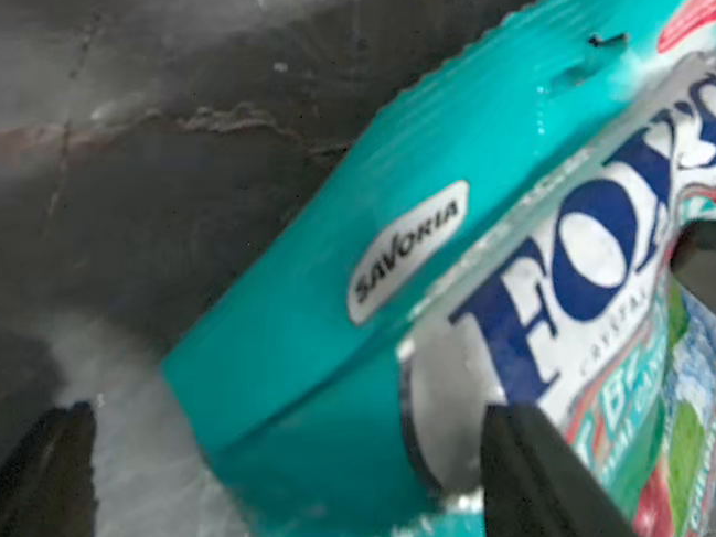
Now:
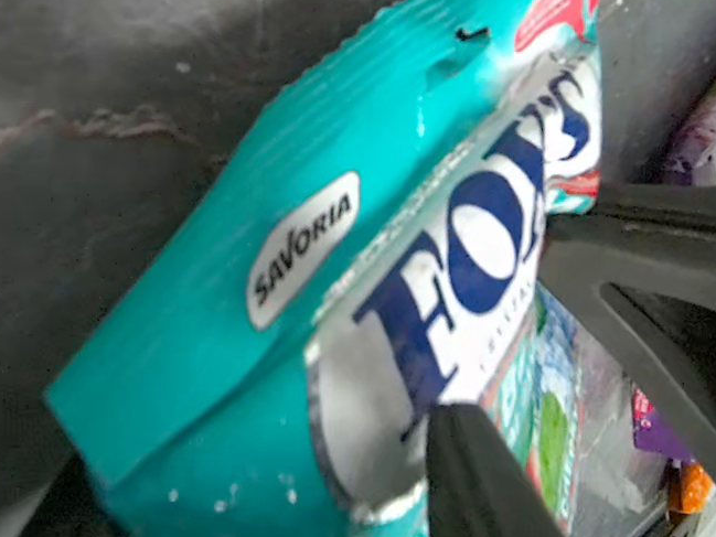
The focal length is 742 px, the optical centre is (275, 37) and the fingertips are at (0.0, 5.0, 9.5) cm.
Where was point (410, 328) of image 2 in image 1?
[509, 332]
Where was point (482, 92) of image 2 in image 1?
[615, 96]
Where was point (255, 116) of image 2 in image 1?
[362, 122]
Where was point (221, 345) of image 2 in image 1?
[320, 336]
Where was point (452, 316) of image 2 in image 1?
[554, 322]
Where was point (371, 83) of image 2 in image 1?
[490, 92]
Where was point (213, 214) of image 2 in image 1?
[318, 218]
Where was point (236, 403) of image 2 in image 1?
[331, 389]
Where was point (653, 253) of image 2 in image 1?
out of view
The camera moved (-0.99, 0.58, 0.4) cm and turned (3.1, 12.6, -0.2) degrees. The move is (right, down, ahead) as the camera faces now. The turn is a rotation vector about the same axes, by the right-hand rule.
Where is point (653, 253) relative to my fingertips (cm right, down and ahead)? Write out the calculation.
Same point in image 1: out of view, so can't triangulate
Estimated depth ≈ 15.1 cm
Right of the camera ≈ 7.7 cm
Down from the camera ≈ 4.1 cm
Offset = (right, down, depth) − fingertips = (7.7, 4.1, 15.1) − (0.0, 5.0, 9.5) = (7.7, -0.9, 5.6) cm
Is that point where the fingertips would close? no
